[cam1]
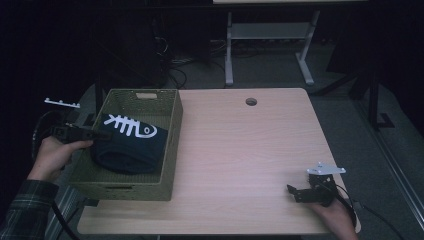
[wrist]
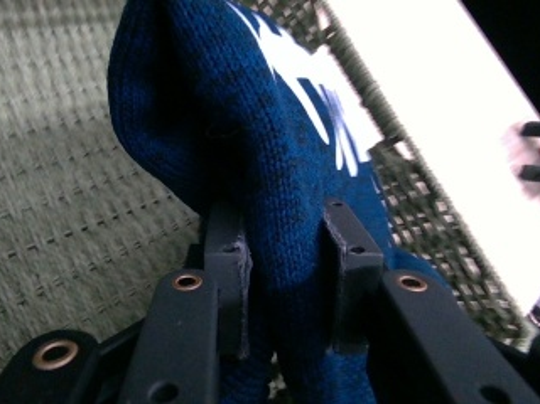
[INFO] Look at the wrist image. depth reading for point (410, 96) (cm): 48
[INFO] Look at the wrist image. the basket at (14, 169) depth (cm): 22
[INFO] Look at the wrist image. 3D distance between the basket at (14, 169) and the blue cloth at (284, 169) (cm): 22
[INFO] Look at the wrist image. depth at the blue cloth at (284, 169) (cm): 8
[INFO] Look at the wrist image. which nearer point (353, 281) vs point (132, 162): point (353, 281)
